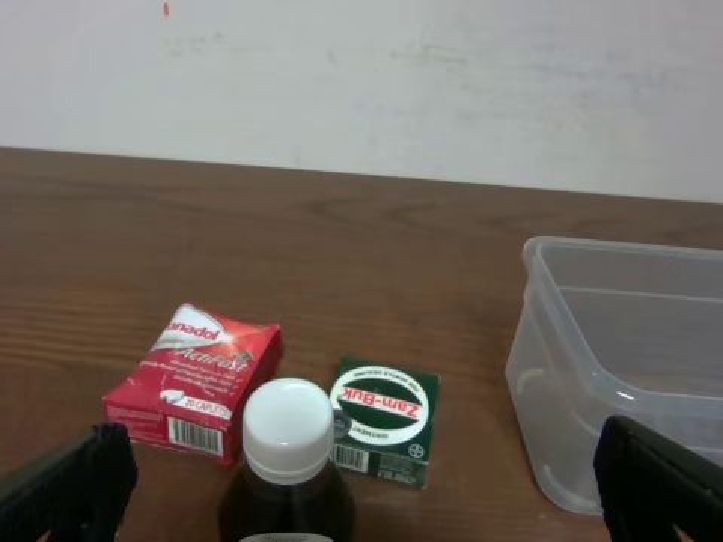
Relative to the green Zam-Buk box at (384, 396), which way is the red box at (176, 404) in the photo: right or left? -> Left
Consider the white cap at (286, 416). Is the red box at (176, 404) to its right or its left in the image? -> Left
Would a 1 centimeter gap between the fingers be too small for the white cap at (286, 416)? -> Yes
To reach the green Zam-Buk box at (384, 396), which is stationary, would the dark bottle move closer to the camera or farther from the camera? -> Farther
left or right: which way does the red box at (176, 404) go to reach the dark bottle? -> Right
The white cap at (286, 416) won't move. To reach it, does the dark bottle go up or down in the image? -> Up
For the red box at (176, 404) to reach the white cap at (286, 416), which depth direction relative to the camera is needed: farther or closer? -> Closer
